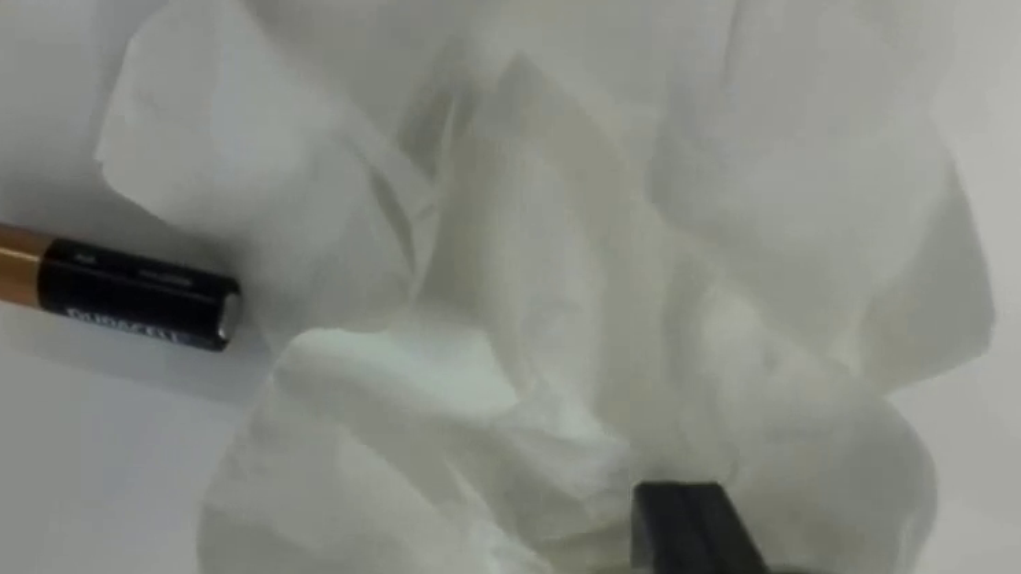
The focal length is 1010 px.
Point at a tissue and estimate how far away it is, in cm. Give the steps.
Location: (566, 343)
Edge pixels: (254, 295), (975, 222)
Span in pixels = sqrt((975 - 254)**2 + (295 - 222)**2) = 725 px
True span ~ 12.1 cm
Distance from the camera = focal length * true span / span in pixels = 1010 * 12.1 / 725 = 16.9 cm
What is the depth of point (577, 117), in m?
0.155
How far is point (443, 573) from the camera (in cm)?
17.8
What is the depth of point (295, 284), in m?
0.178
